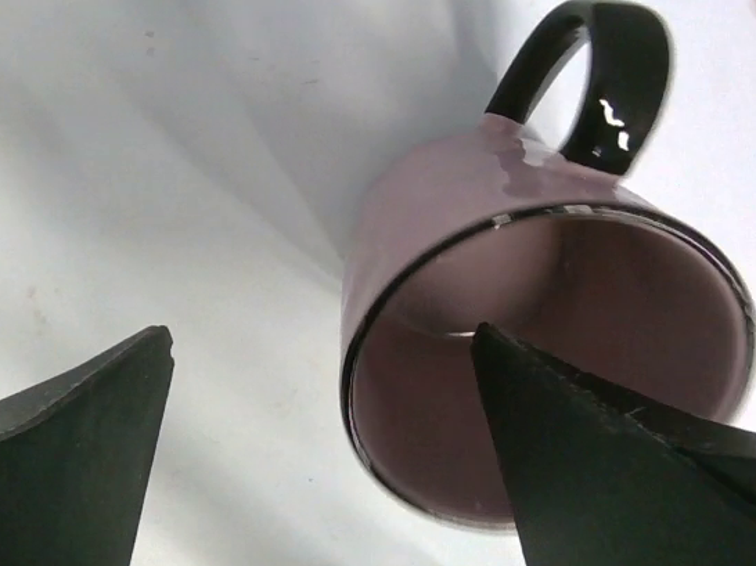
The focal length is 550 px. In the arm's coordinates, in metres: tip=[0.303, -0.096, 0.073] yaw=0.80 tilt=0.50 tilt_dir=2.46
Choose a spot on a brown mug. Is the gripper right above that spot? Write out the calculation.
Brown mug: at (632, 299)
Going straight down, the gripper lands at: (324, 253)
Gap right in the image ≈ 0.091 m
Gap up in the image ≈ 0.004 m
Image right, in the arm's axes = (cos(yaw), sin(yaw)) = (cos(0.80), sin(0.80)) = (0.697, 0.717)
Image up, in the arm's axes = (-sin(yaw), cos(yaw)) = (-0.717, 0.697)
Move = gap right × image right + gap up × image up = 0.091 × (0.697, 0.717) + 0.004 × (-0.717, 0.697) = (0.061, 0.068) m
New position = tip + move = (0.303, -0.096) + (0.061, 0.068) = (0.364, -0.028) m
Length of the move = √(0.061² + 0.068²) = 0.091 m
Lined up (within 0.02 m)? 0.091 ≥ 0.02, so no
